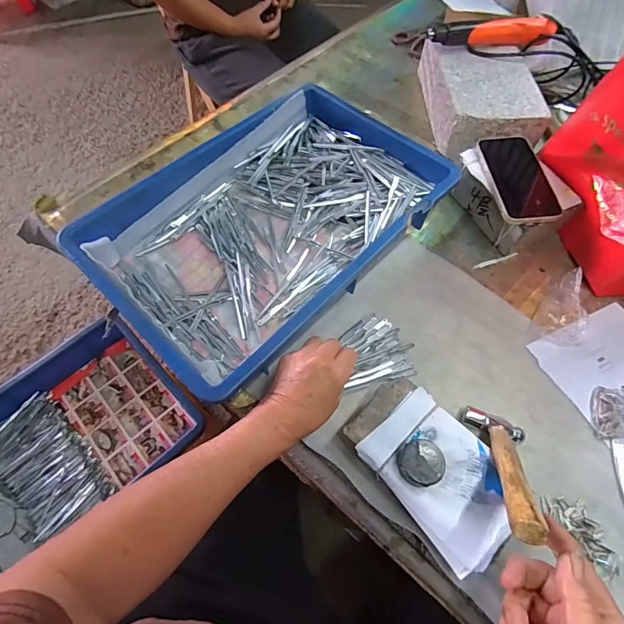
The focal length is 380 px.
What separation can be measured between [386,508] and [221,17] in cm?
101.0

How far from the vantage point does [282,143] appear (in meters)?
0.565

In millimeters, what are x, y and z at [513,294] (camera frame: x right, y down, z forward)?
(262, -23, 497)

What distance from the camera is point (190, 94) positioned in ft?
4.019

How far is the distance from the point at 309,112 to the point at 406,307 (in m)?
0.343

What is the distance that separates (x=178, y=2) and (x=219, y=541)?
1010 millimetres

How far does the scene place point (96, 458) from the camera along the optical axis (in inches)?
24.83

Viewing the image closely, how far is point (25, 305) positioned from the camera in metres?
1.040

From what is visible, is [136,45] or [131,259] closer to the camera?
[131,259]

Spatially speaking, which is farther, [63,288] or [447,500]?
[63,288]

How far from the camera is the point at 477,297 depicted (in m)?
0.492

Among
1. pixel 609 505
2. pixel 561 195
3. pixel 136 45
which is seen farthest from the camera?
pixel 136 45

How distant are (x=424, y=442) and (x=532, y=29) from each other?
0.652 meters

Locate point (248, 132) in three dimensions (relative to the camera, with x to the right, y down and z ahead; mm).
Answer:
(-90, -254, 538)

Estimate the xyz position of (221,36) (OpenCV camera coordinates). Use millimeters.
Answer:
(-208, -632, 869)

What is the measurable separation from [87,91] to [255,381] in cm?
149.1

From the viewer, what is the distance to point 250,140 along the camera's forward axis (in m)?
0.545

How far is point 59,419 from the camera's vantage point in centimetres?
64.8

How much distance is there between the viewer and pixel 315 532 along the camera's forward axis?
0.790 metres

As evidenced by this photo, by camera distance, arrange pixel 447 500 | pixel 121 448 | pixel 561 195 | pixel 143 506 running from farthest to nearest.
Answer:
pixel 121 448, pixel 561 195, pixel 447 500, pixel 143 506

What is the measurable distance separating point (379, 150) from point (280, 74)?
308 millimetres

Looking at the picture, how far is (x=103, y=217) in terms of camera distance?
45.3 centimetres
